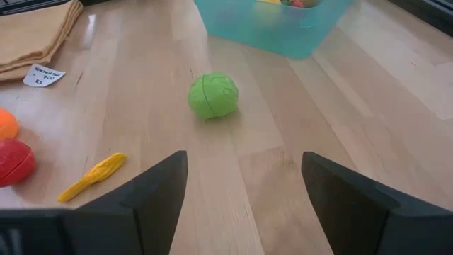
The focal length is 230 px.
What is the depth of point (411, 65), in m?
0.27
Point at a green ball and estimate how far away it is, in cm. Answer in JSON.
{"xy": [213, 92], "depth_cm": 22.8}
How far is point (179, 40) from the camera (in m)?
0.36
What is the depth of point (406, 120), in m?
0.22
